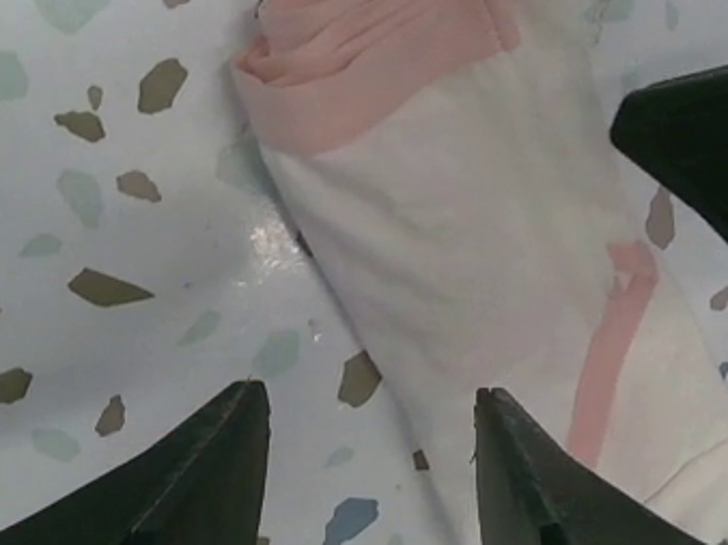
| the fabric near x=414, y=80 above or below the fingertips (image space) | above |
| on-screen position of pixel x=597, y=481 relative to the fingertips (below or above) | below |
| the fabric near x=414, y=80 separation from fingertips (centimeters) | 7.9 |
